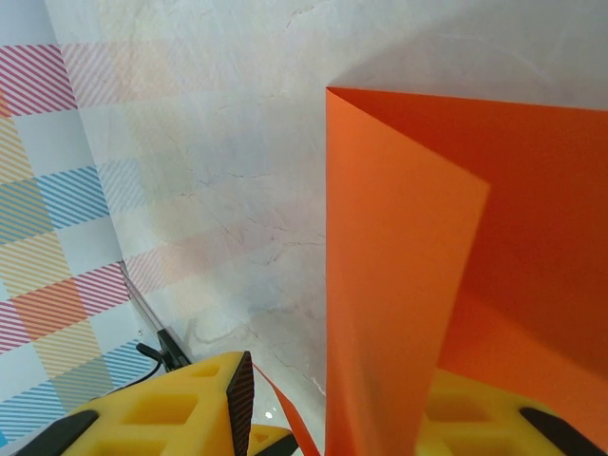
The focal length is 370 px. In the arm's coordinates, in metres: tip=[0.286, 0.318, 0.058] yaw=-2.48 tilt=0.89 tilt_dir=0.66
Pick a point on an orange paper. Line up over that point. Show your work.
Orange paper: pixel (503, 320)
Going straight down, the gripper lands at: (420, 295)
Error right in the picture ≈ 0.026 m
Error up in the picture ≈ 0.008 m, after correcting for the viewing angle (in raw pixels, the point is below the landing spot)
Picture right, in the arm's axes = (cos(yaw), sin(yaw)) = (cos(-2.48), sin(-2.48)) = (-0.789, -0.614)
Picture up, in the arm's axes = (-sin(yaw), cos(yaw)) = (0.614, -0.789)
Move = error right × picture right + error up × picture up = 0.026 × (-0.789, -0.614) + 0.008 × (0.614, -0.789) = (-0.016, -0.022) m
Target = tip + move = (0.286, 0.318) + (-0.016, -0.022) = (0.270, 0.296) m
Distance to move = √((-0.016)² + (-0.022)²) = 0.027 m
Lined up before the move (within 0.02 m)? 0.027 ≥ 0.02, so no
